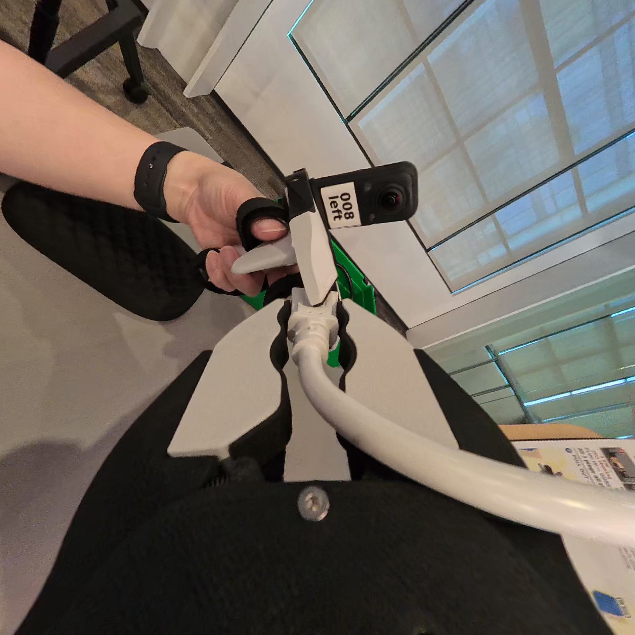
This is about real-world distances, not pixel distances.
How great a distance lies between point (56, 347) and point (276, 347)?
9.68 inches

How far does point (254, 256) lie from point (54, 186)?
0.204 metres

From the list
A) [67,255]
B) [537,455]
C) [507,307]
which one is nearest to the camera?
[67,255]

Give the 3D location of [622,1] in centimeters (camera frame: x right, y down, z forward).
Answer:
(201.0, -208.6, 175.7)

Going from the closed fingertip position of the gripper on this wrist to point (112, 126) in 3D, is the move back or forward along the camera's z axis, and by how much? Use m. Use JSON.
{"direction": "forward", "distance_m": 0.060}

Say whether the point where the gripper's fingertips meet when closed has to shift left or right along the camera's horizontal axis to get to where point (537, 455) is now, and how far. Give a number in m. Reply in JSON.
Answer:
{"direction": "right", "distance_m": 0.301}

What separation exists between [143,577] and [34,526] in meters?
0.236

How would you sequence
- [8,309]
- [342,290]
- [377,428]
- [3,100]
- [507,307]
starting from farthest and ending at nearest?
[507,307] > [342,290] > [8,309] > [3,100] > [377,428]

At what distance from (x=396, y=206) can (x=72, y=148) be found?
10.00 inches

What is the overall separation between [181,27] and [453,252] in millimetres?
3024

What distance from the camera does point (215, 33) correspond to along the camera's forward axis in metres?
1.855

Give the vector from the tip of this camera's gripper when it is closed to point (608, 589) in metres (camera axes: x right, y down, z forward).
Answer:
(0.290, 0.277, 0.120)

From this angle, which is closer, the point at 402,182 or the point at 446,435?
the point at 446,435

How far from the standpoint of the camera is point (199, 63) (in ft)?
6.460

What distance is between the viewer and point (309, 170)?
254.6cm

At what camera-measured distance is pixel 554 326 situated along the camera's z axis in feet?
11.543

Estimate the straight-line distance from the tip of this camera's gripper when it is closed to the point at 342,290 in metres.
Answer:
0.493

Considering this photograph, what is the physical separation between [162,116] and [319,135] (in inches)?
49.95

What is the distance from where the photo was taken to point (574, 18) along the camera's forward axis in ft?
5.993

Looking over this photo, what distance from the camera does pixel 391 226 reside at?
9.260 feet

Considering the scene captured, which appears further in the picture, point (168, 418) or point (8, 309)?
point (8, 309)

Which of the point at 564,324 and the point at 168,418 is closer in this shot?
the point at 168,418

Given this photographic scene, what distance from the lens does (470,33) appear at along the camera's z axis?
6.302 ft

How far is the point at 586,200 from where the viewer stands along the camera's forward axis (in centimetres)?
254.1

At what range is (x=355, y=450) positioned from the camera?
0.068 meters

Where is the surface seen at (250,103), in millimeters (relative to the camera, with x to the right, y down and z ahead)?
(-565, -1816, 2259)

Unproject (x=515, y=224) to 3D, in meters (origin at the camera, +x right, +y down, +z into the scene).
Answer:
(2.048, -0.965, 2.752)
